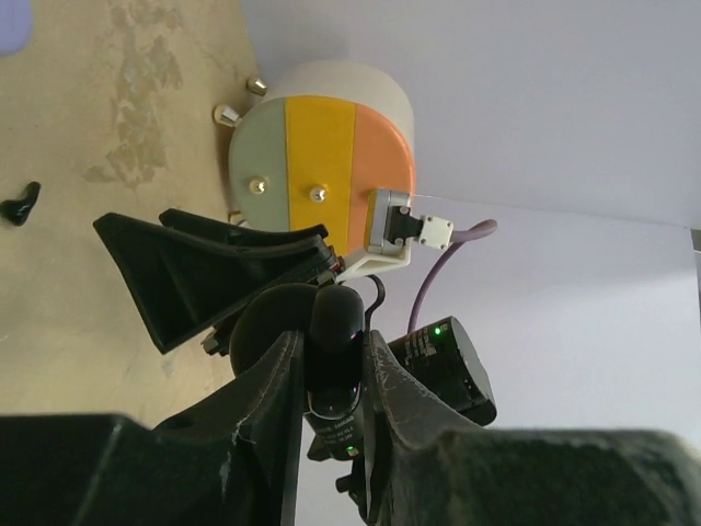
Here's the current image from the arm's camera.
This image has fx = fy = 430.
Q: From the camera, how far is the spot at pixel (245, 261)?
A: Depth: 0.217 m.
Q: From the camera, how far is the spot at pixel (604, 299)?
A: Depth: 0.924 m.
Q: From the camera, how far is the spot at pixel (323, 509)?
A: Depth: 0.781 m.
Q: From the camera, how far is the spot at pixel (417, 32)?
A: Depth: 0.584 m.
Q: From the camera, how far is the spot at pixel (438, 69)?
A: Depth: 0.638 m.
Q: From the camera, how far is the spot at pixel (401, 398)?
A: Depth: 0.086 m.
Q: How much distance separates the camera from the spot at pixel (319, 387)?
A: Maybe 0.142 m.
